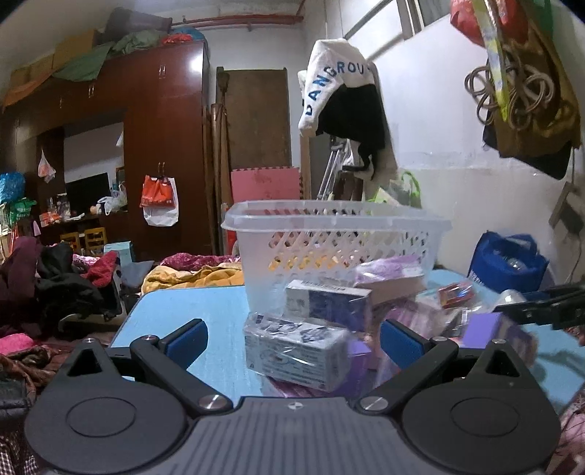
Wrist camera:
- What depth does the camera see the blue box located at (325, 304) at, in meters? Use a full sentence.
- The camera sees the blue box located at (325, 304) at a depth of 0.222 meters.
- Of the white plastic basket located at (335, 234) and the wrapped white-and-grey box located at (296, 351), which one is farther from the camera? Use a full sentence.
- Of the pair the wrapped white-and-grey box located at (296, 351) and the white plastic basket located at (335, 234), the one farther out is the white plastic basket.
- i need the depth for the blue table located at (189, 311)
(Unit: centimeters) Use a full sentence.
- From the viewpoint of this photo, the blue table located at (189, 311) is 33.9 centimeters away.
